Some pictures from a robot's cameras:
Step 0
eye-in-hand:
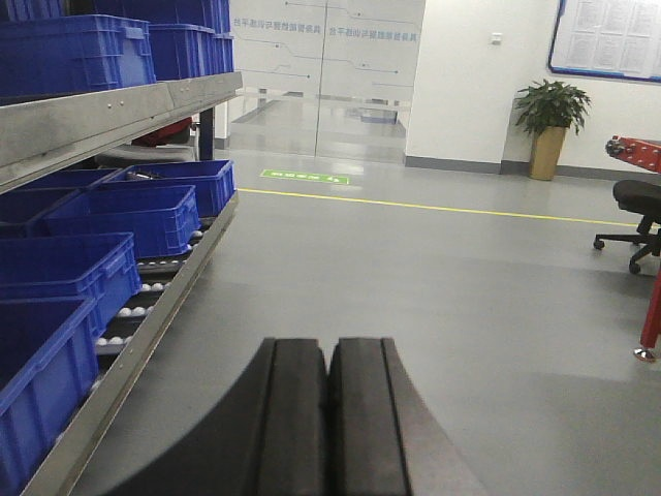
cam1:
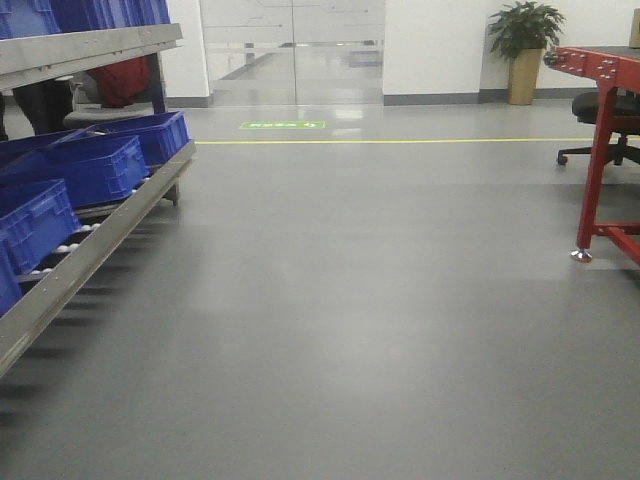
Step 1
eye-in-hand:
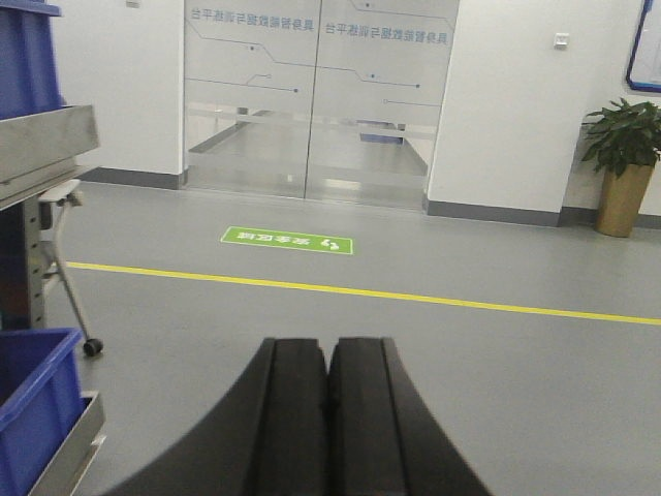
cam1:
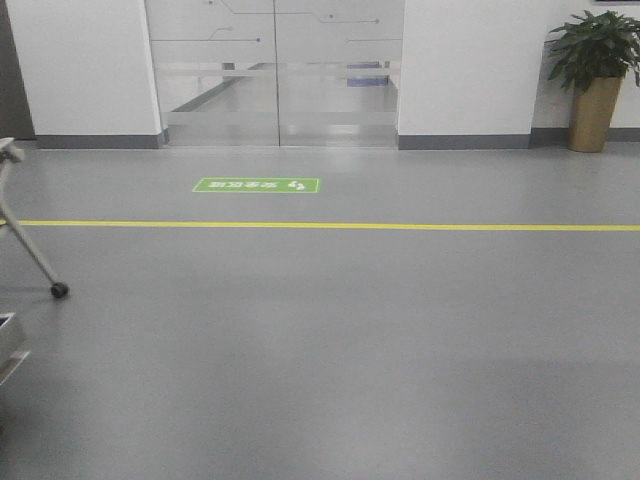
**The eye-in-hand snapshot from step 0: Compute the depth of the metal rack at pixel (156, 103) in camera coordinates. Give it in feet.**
4 ft

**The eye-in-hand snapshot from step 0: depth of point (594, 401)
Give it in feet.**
6 ft

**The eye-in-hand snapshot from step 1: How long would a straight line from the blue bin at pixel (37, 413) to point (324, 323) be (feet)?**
4 ft

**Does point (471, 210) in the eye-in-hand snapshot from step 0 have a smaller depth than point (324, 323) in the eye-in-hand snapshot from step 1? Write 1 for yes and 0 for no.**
0

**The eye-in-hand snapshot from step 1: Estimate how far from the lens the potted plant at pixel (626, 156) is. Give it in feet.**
11 ft

